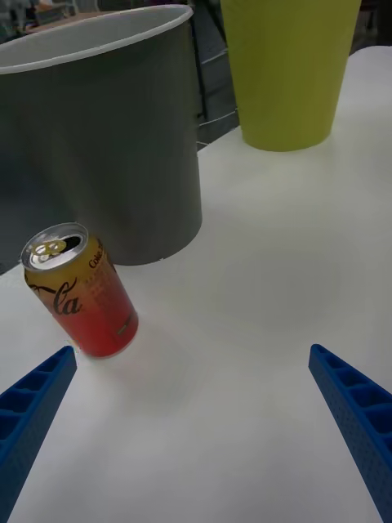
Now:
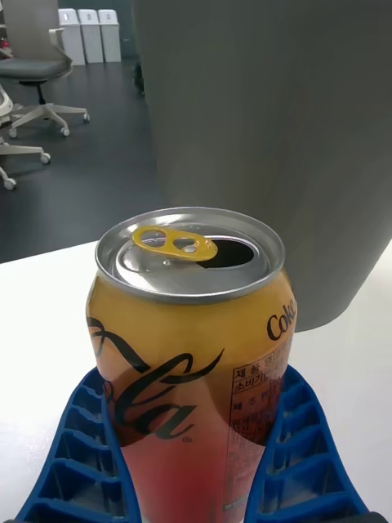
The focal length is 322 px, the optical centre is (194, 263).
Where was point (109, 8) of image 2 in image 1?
out of view
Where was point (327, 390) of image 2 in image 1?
[188, 276]
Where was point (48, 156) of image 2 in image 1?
out of view
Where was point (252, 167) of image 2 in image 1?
[96, 183]
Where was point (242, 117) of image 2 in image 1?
[79, 164]
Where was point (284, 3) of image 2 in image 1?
[71, 124]
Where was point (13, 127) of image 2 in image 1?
out of view
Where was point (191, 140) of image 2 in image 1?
[63, 179]
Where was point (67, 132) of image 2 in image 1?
out of view
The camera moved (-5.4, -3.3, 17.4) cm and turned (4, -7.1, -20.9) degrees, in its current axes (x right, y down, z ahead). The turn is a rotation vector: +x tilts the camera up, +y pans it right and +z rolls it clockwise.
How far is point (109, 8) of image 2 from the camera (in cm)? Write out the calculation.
Match in image 1: out of view, so can't triangulate
Depth ≈ 414.2 cm
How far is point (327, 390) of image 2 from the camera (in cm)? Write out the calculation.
Match in image 1: (188, 276)
Lens distortion: small
With the camera's turn undone = (188, 276) rotated by (-4, 7.1, 20.9) degrees = (219, 302)
Parallax in x = 219 - 327 = -108 px
Pixels from centre = 219 - 194 = 25 px
Depth = (focal length · move right - pixels from centre · move ahead) / parallax = (322 · (-5.4) - 25 · 17.4) / (-108) = (-1738.8 - 435) / (-108) = -2173.8 / (-108) = 20.1 cm
